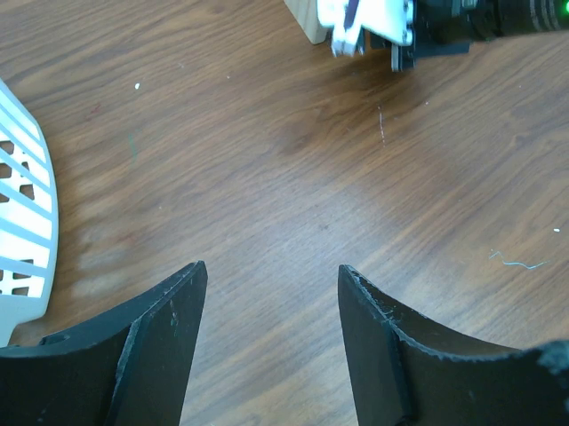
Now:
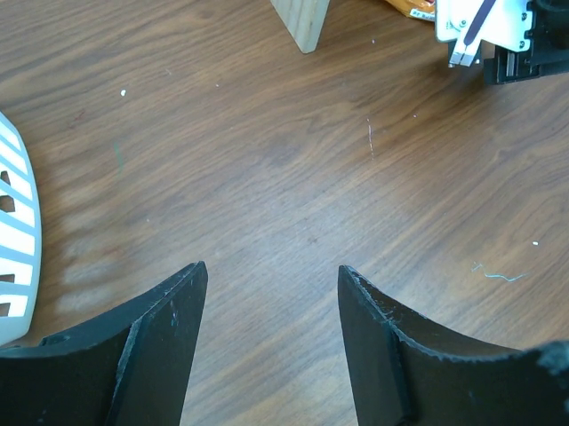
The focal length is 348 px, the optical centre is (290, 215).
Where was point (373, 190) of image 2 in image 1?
[385, 177]
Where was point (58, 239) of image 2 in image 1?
[74, 226]
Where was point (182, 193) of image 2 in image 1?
[194, 181]
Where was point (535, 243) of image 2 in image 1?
[557, 230]
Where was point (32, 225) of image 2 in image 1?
[49, 211]
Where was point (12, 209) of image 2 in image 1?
[32, 197]
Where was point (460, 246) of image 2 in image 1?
[475, 233]
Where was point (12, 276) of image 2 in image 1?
[31, 260]
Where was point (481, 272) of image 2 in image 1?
[499, 260]
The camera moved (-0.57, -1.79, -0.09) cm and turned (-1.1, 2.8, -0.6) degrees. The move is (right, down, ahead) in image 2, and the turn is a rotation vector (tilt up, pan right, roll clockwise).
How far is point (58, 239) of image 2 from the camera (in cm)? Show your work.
In image 1: (74, 226)
Lens distortion: small
Corrected for the turn = (74, 226) rotated by (1.1, -2.8, 0.6) degrees = (50, 217)
Parallax in y = 217 - 239 = -22 px
Pixels from centre = 217 - 215 = 2 px
Depth = (focal length * move down - pixels from centre * move ahead) / parallax = (348 * (-1.79) - 2 * (-0.09)) / (-22) = (-622.92 - (-0.18)) / (-22) = -622.74 / (-22) = 28.3 cm
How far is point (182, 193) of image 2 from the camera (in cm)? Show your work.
In image 1: (194, 181)
Lens distortion: small
Corrected for the turn = (194, 181) rotated by (1.1, -2.8, 0.6) degrees = (176, 173)
Parallax in y = 173 - 193 = -20 px
Pixels from centre = 173 - 215 = -42 px
Depth = (focal length * move down - pixels from centre * move ahead) / parallax = (348 * (-1.79) - (-42) * (-0.09)) / (-20) = (-622.92 - 3.78) / (-20) = -626.7 / (-20) = 31.3 cm
